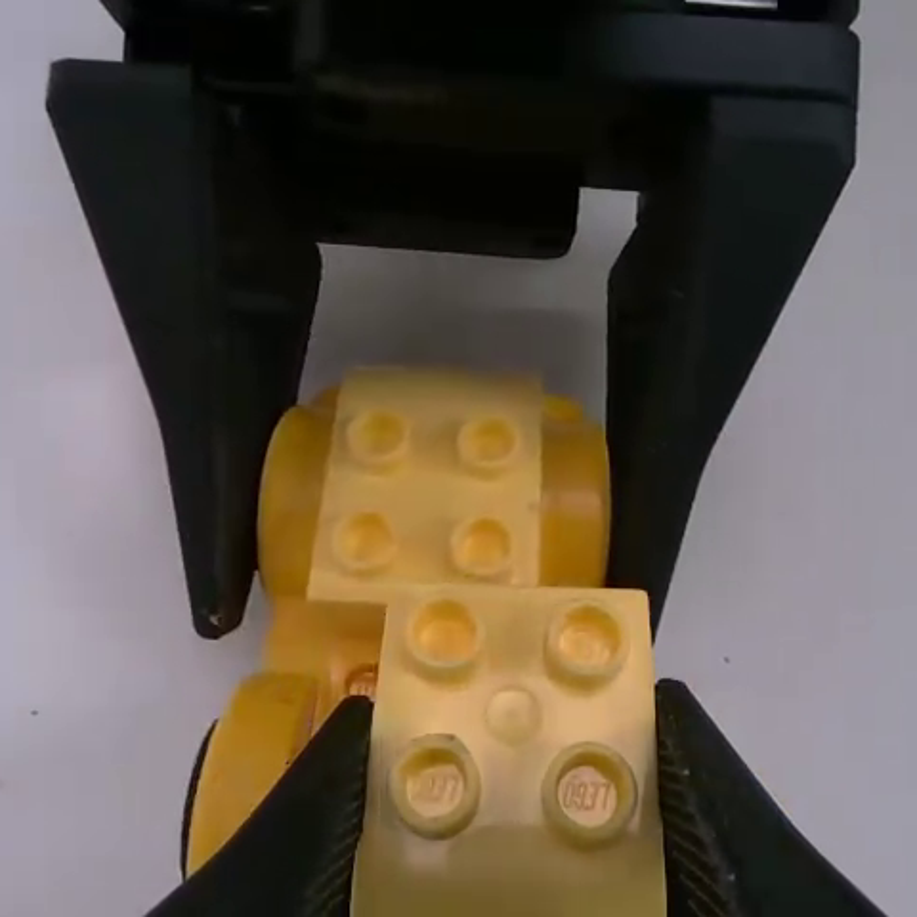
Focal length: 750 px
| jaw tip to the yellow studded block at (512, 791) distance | 14 millimetres |
